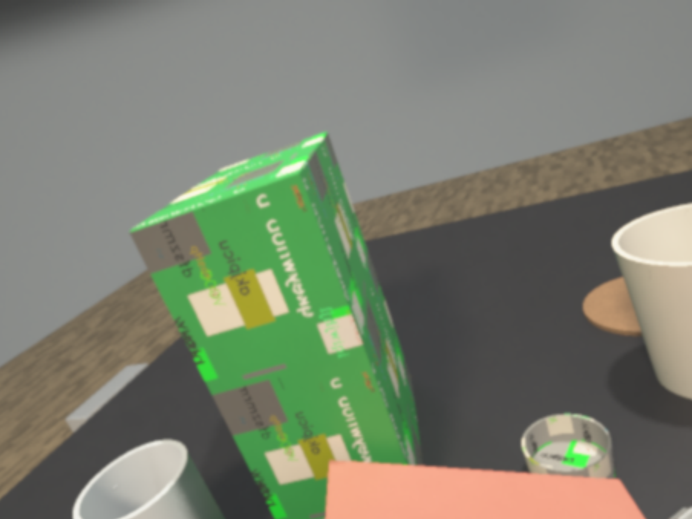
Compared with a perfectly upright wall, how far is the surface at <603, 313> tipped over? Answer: 90 deg.
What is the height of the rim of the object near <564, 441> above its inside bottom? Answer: 1.8 centimeters.
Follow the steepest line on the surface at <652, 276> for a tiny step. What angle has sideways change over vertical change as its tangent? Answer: 8 deg.
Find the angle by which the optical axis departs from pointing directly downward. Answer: 72 deg.
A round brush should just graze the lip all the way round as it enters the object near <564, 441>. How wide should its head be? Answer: 4.4 centimeters.
